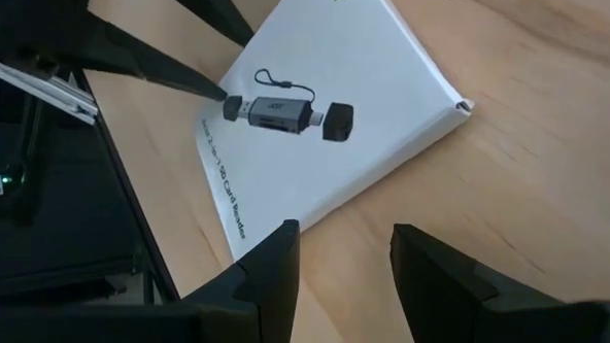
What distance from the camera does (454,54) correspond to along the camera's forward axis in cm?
10.8

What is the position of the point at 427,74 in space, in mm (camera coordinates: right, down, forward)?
(37, -29, 99)

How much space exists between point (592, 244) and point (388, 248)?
5.9 centimetres

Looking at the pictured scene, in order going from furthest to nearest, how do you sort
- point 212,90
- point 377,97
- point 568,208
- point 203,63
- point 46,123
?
point 46,123, point 203,63, point 212,90, point 377,97, point 568,208

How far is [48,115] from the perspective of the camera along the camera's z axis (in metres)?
0.425

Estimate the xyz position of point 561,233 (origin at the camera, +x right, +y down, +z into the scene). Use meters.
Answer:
(0.070, 0.017, 0.087)

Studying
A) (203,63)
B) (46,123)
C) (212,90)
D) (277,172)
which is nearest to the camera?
(277,172)

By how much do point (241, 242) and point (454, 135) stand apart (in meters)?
0.102

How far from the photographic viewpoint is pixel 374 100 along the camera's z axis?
110 millimetres

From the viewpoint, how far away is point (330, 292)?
13.8 centimetres

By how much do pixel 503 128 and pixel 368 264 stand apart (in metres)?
0.067

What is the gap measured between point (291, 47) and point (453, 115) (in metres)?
0.071

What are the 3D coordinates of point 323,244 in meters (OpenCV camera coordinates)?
(0.008, 0.031, 0.142)

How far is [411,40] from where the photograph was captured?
0.103 meters

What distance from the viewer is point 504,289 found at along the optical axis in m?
0.060

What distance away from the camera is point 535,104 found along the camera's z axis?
92mm

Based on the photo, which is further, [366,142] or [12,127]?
[12,127]

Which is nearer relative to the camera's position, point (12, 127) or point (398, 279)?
point (398, 279)

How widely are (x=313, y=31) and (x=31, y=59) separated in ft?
0.347

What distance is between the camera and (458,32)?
4.24 inches

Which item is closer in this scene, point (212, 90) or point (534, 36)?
point (534, 36)

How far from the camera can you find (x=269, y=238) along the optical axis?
91mm
